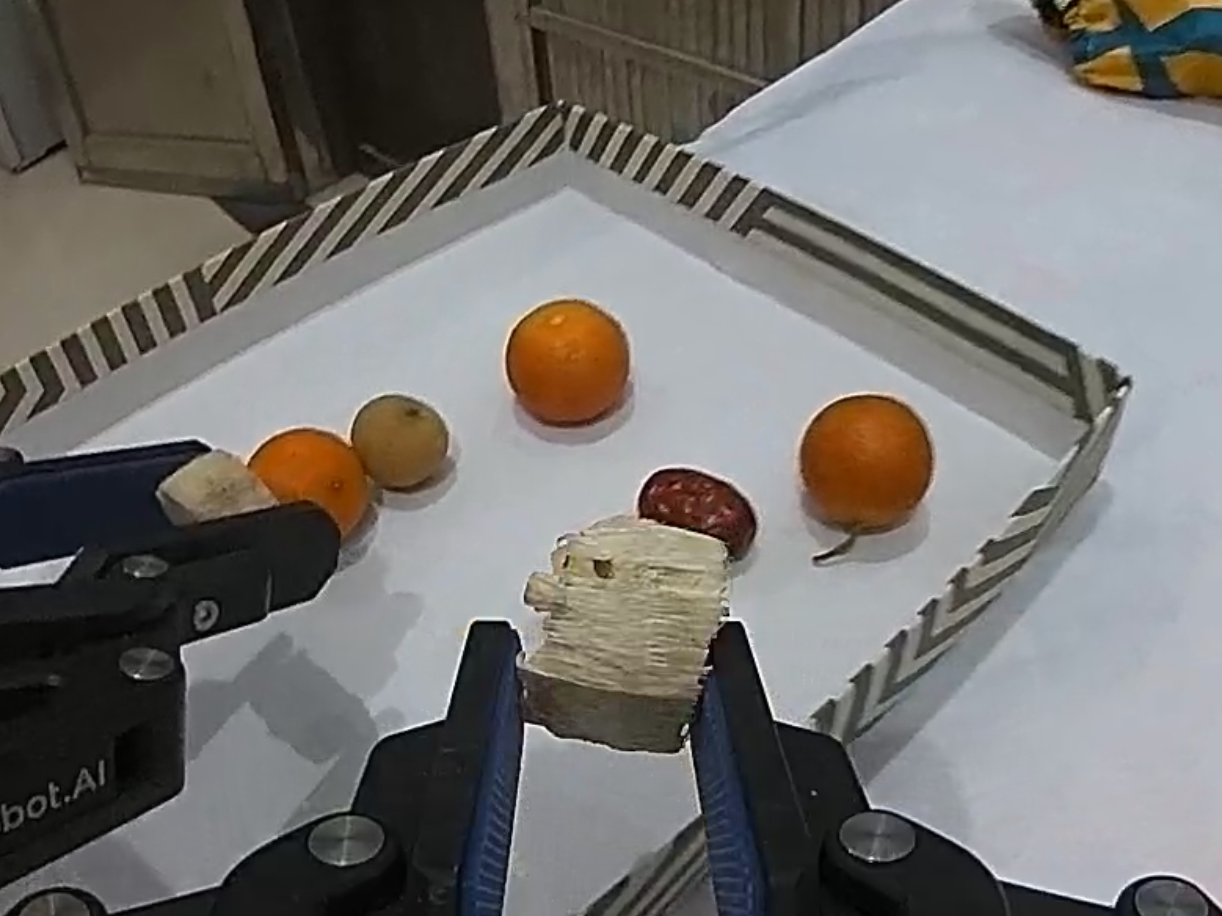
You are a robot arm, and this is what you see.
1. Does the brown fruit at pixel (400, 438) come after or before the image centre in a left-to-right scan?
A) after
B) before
B
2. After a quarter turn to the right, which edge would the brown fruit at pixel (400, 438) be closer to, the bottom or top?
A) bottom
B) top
B
